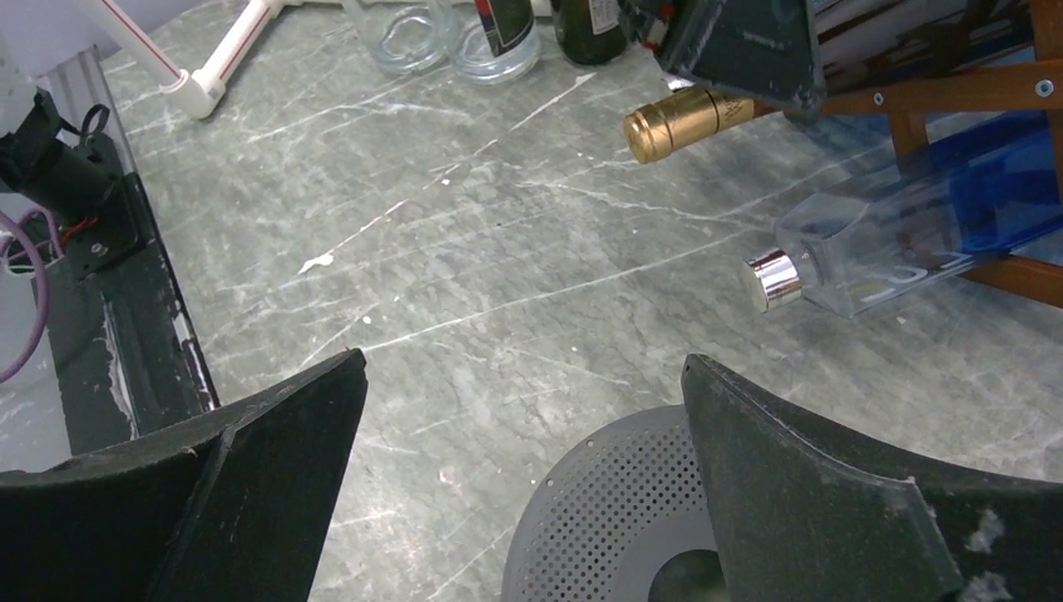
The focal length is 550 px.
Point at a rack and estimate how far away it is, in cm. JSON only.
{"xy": [1017, 87], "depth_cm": 25.0}
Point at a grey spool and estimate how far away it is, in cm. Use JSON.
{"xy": [614, 517], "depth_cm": 27.7}
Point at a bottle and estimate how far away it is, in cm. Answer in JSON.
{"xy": [909, 225], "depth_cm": 28.7}
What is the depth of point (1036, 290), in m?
0.28
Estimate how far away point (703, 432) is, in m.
0.13
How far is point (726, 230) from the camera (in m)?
0.41
